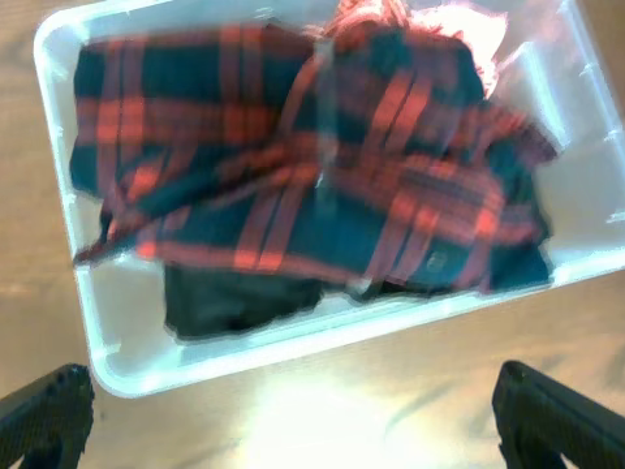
lens-to-surface at (x=181, y=54) distance ... 27 cm
measured distance the surface at (x=472, y=370) to the surface at (x=76, y=22) ... 45 cm
the surface at (x=59, y=80) distance from lens ... 30 cm
the surface at (x=277, y=266) z-depth ... 26 cm
the surface at (x=427, y=297)/the surface at (x=472, y=370) closer to camera ... the surface at (x=427, y=297)
depth at the surface at (x=76, y=22) ... 29 cm
